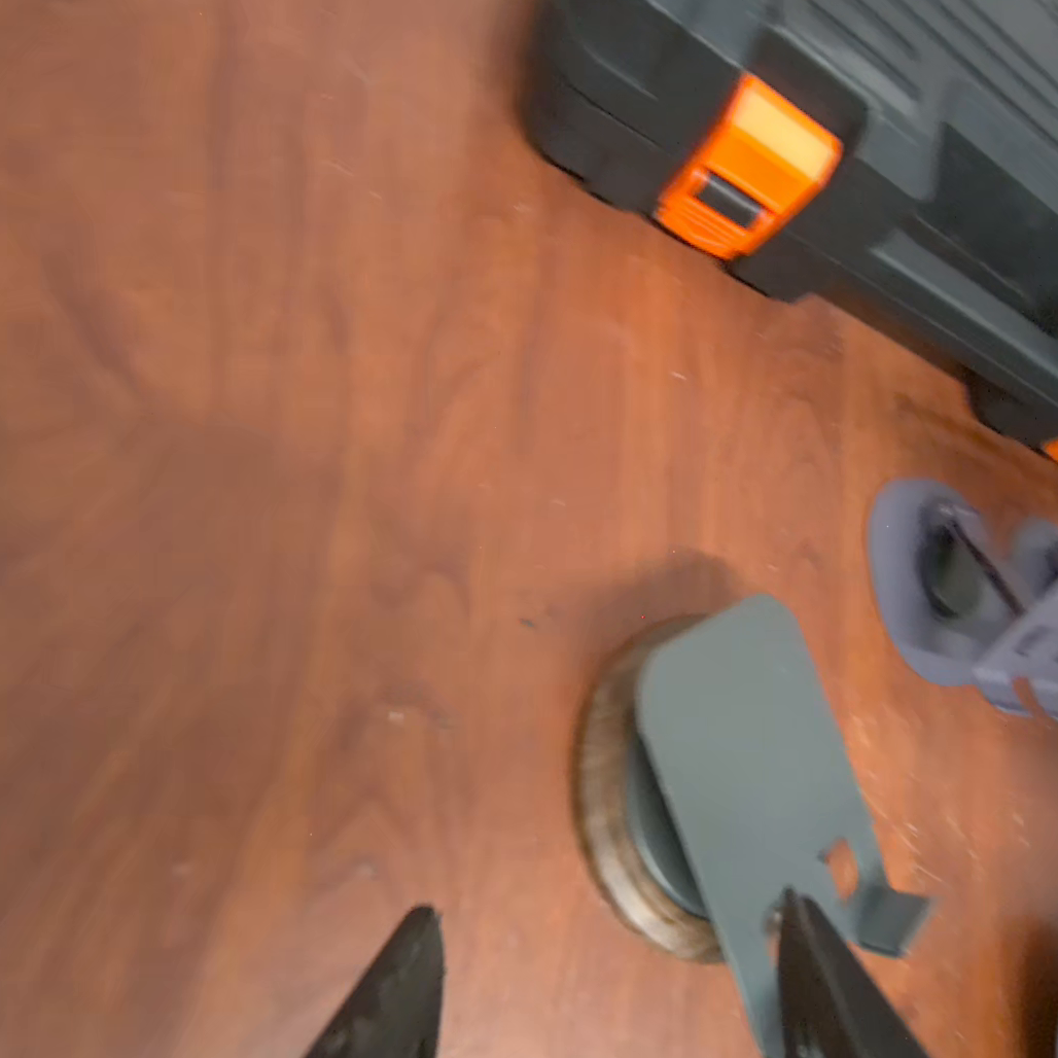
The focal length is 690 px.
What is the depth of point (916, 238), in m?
0.27
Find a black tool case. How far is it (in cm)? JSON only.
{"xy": [1014, 225], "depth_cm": 27.5}
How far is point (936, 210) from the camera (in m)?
0.27
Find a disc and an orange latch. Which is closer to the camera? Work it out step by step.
Disc: at (623, 826), depth ~ 18.8 cm
Orange latch: at (767, 157), depth ~ 21.6 cm
Comparison: 18.8 < 21.6
Answer: disc
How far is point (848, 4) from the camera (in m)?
0.22
